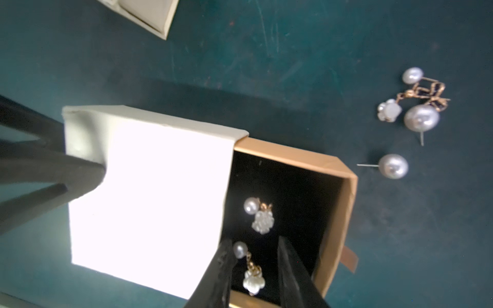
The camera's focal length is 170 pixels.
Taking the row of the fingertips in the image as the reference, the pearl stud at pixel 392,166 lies above it.
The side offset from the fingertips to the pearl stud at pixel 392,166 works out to 9 cm right.
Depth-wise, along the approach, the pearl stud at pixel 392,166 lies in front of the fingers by 3 cm.
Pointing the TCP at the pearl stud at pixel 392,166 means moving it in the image up.
